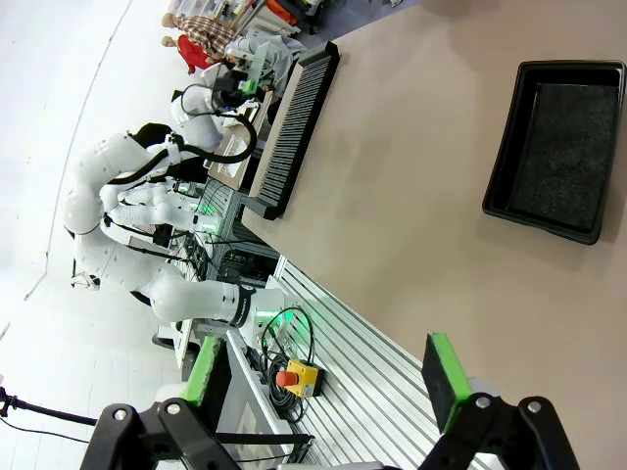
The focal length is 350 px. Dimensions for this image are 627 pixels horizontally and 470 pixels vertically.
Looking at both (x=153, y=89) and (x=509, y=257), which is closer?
(x=509, y=257)

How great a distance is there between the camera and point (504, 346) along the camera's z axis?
0.311 metres

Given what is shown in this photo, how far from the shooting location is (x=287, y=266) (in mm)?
1107

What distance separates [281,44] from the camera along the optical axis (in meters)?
2.242

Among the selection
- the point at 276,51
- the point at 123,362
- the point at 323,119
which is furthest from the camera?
the point at 123,362

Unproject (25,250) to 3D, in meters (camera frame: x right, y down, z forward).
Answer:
(-4.491, 0.115, 4.142)

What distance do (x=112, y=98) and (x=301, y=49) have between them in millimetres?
3367

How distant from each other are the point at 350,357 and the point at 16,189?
550.6 cm

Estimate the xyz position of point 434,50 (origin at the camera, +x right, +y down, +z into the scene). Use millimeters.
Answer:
(200, -324, 508)

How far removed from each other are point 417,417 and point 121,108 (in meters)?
5.260

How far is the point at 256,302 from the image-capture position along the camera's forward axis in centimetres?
100.1

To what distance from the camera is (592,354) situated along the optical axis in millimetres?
227

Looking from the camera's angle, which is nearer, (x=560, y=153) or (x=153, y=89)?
(x=560, y=153)

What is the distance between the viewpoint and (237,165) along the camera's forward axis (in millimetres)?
1994

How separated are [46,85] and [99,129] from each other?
111.9 centimetres

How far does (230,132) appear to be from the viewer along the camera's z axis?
2.331 m

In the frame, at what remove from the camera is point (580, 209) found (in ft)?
0.860

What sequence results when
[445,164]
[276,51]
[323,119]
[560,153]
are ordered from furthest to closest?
[276,51], [323,119], [445,164], [560,153]

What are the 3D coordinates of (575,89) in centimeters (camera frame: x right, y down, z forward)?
(28.0, -16.5, 27.9)

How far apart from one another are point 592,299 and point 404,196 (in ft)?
1.021

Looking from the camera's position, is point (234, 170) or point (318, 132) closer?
point (318, 132)

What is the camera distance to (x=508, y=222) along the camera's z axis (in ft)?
1.120

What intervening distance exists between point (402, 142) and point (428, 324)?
0.291 m
